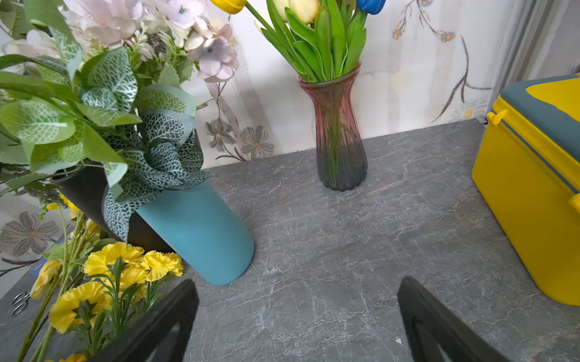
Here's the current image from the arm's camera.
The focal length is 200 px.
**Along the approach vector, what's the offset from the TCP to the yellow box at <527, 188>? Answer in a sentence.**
Ignoring sideways offset, the yellow box at <527, 188> is ahead of the fingertips along the gripper's axis by 15.3 centimetres.

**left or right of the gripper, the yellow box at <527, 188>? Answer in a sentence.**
In the photo, the yellow box at <527, 188> is found to the right of the gripper.

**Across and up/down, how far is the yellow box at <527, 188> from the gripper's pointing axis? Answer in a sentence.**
The gripper should go 27.9 centimetres to the right and 3.4 centimetres down.

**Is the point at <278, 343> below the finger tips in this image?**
Yes.

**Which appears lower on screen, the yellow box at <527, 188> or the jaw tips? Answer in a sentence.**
The jaw tips are lower in the 2D image.

